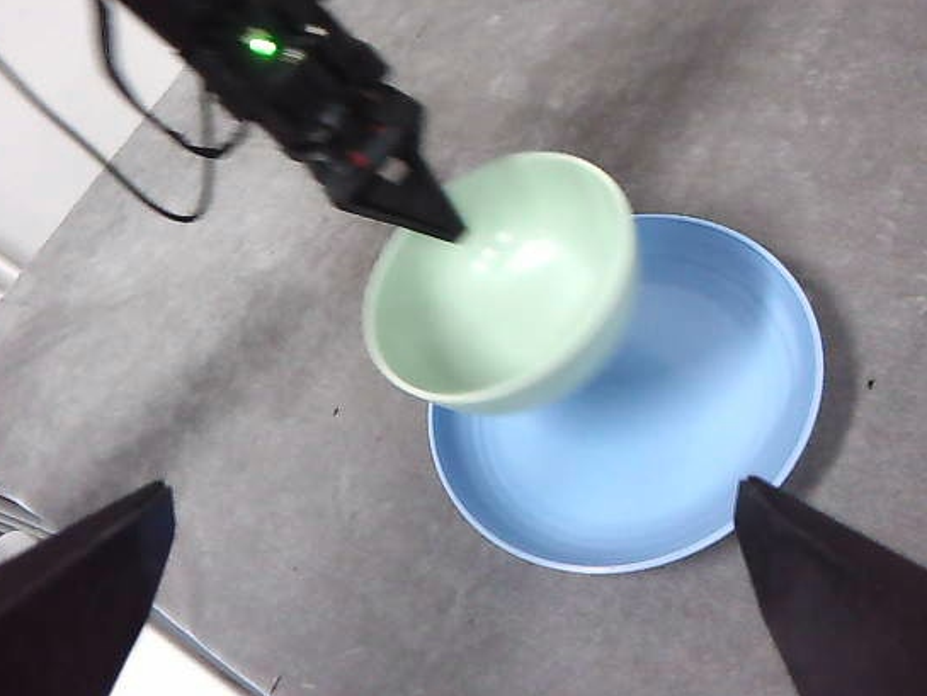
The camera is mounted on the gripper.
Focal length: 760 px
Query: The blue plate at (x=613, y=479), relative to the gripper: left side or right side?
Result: right
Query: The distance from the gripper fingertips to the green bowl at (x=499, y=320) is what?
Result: 28.6cm
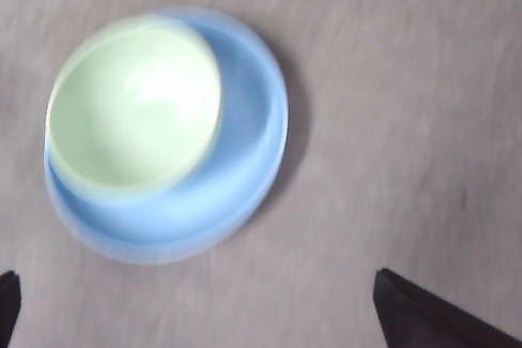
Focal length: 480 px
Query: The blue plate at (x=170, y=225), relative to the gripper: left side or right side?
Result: left
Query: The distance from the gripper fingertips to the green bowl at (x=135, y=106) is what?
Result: 27.5cm
